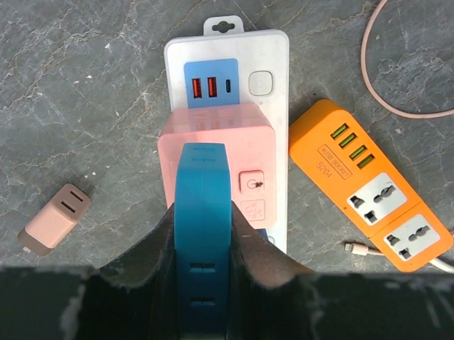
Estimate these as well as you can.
If the small pink charger at (54,220) were stacked directly on top of the white power strip at (270,53), which way would the small pink charger at (54,220) have to shift sideways in the image: right or left?
right
If a background remover erased everything farther away than the nearer of the pink adapter at (244,149) and the blue plug at (203,174), would the pink adapter at (244,149) be erased?
yes
Does the blue plug at (203,174) fail to be nearer the camera than the pink adapter at (244,149)?
no
In pixel coordinates where y counts downward from the top row, which of the white power strip at (270,53) or the blue plug at (203,174) has the larger y value?
the blue plug
Suppose the small pink charger at (54,220) is to be moved into the white power strip at (270,53)'s column of the photo. Is the needed shift toward the left?
no
Scrolling through this picture from its upper end, which of the small pink charger at (54,220) or the pink adapter at (244,149) do you come across first?
the pink adapter
